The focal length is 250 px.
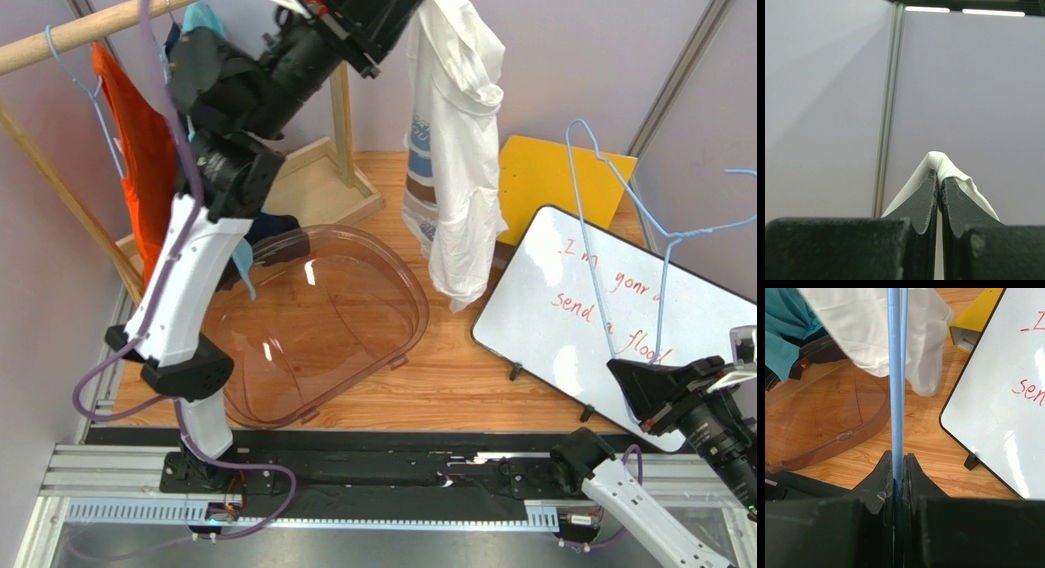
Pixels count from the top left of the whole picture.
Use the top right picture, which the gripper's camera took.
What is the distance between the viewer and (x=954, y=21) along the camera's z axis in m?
0.704

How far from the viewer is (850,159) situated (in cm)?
81.2

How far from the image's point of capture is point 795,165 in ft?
2.151

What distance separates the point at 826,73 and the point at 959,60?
0.358m

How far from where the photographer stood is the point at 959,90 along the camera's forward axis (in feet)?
2.397

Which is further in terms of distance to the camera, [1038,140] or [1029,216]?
[1029,216]

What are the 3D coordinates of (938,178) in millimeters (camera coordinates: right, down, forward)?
(17, 20, 128)

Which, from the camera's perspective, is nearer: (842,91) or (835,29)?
(835,29)

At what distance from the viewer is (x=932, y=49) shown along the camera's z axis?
2.480ft

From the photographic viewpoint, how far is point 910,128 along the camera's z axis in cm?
84.7

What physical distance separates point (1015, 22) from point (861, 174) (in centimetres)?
65.2

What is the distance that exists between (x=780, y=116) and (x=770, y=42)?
0.495ft

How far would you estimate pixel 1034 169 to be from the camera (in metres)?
0.645

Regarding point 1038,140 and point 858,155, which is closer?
point 1038,140

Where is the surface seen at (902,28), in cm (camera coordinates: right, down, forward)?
(-0.7, -34.8, 79.9)

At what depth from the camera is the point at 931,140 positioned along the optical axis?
81.1cm

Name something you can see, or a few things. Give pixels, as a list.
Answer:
- t-shirt [943, 164]

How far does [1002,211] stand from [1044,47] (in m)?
0.469
